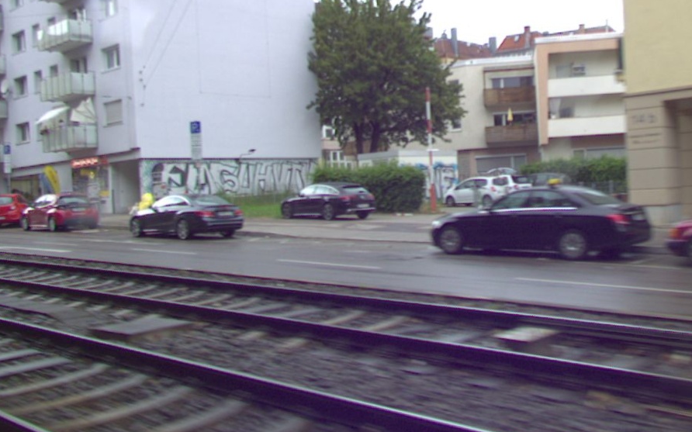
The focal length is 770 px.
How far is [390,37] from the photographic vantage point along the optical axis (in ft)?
146

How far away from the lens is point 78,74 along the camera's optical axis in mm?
41246

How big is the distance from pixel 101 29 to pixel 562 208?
3200 cm

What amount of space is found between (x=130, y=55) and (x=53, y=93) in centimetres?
594

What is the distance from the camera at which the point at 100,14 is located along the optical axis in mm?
41099

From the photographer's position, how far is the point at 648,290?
9.51m

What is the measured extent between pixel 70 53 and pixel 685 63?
34.7 meters

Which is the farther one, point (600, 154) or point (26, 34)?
point (600, 154)

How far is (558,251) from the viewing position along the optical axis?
1554cm

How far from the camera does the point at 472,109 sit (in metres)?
56.9

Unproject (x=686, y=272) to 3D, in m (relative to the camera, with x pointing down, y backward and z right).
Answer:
(0.85, -11.51, 5.23)

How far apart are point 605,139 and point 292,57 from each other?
22.1 metres

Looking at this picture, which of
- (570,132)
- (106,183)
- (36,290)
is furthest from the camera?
(570,132)

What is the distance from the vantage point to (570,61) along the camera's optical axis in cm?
5192

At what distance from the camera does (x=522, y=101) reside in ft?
180

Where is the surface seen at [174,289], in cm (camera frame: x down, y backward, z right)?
(99, -1104, -235)

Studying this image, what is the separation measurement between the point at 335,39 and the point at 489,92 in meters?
14.2

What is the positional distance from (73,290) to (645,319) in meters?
13.9

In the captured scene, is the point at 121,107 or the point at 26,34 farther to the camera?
the point at 26,34

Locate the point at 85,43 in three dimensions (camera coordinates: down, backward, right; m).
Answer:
(-8.92, -42.01, -13.66)

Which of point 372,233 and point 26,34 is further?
point 26,34

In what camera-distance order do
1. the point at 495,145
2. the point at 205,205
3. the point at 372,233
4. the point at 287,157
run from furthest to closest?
the point at 495,145 → the point at 287,157 → the point at 205,205 → the point at 372,233

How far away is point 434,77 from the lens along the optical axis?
152 feet
